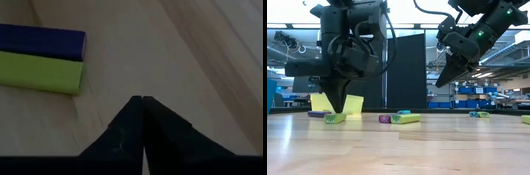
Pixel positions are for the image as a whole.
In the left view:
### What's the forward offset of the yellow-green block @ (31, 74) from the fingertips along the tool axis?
around 69 mm

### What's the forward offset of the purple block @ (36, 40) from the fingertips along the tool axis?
around 89 mm

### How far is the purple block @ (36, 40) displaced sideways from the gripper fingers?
left: 78 mm

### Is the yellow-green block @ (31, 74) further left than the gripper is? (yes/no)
yes

